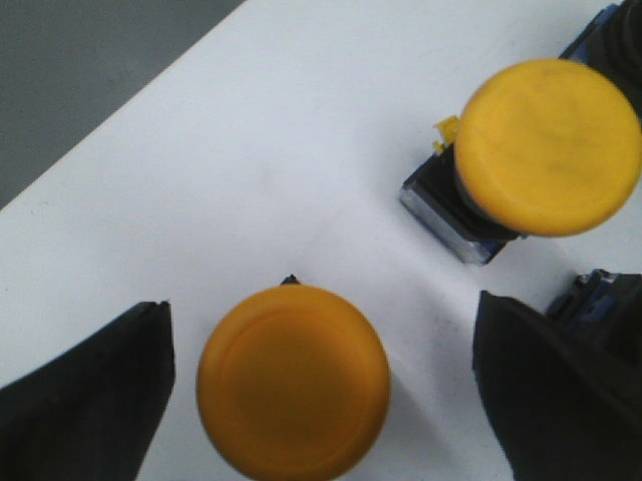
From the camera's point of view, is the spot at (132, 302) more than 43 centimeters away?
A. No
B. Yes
A.
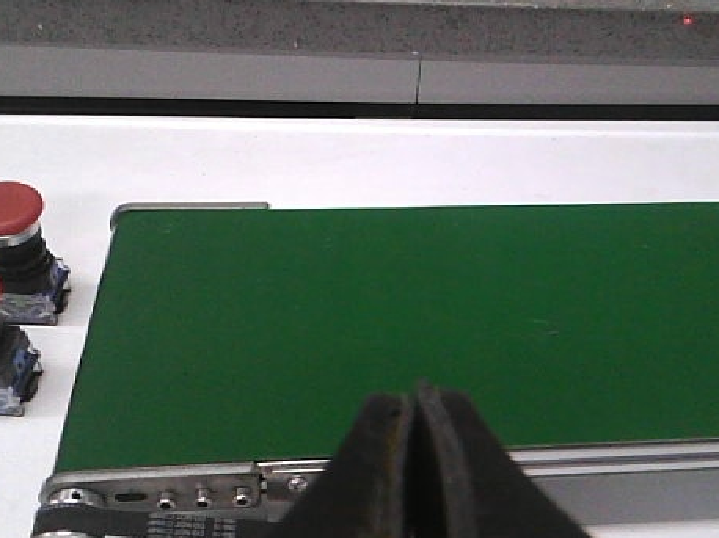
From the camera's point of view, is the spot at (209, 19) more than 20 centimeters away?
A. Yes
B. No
A.
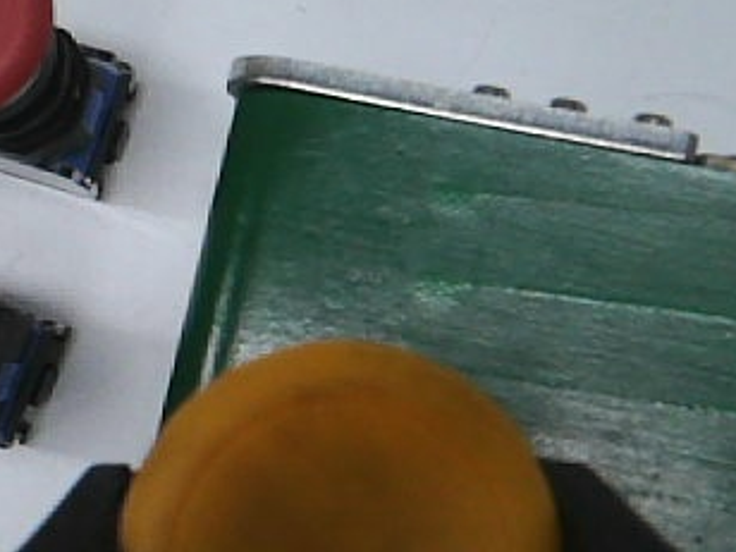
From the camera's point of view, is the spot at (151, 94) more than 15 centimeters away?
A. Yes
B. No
A.
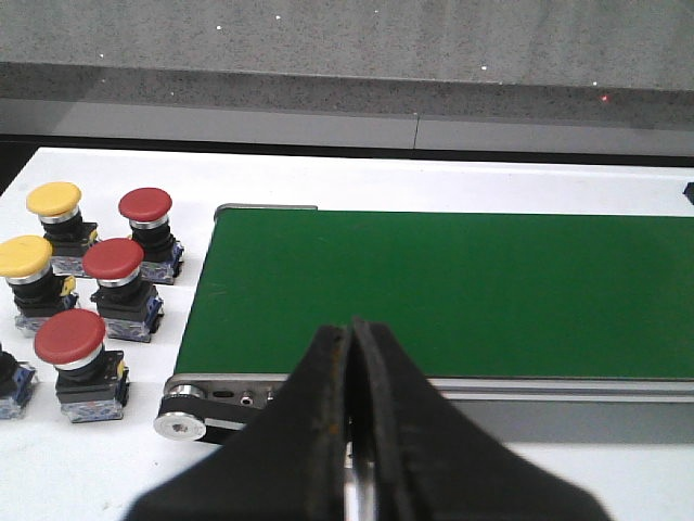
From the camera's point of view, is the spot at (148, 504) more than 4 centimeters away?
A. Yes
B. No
A.
